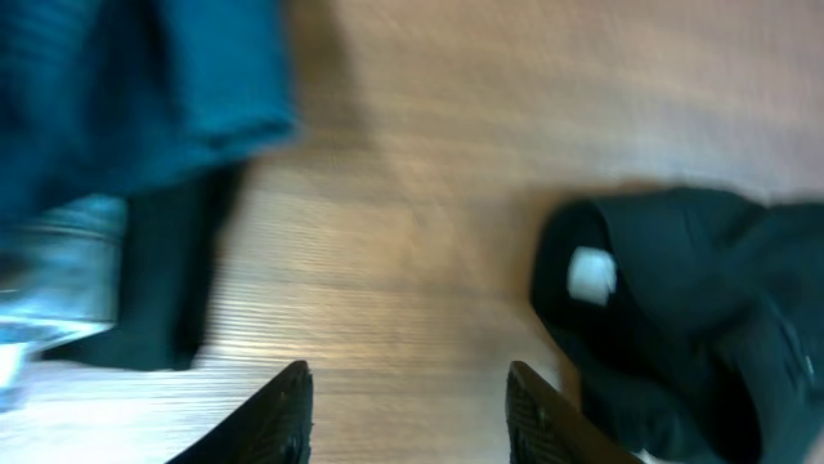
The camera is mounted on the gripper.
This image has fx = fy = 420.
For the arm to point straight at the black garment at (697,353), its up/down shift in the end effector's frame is 0.10 m down.
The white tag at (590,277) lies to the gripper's right.
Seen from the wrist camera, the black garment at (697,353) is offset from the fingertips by 0.17 m to the right.
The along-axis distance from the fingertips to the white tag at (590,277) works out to 0.16 m.
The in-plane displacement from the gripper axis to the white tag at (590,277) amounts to 0.12 m to the right and 0.07 m down.
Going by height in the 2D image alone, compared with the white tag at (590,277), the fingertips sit lower.
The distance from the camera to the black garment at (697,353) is 0.25 m.
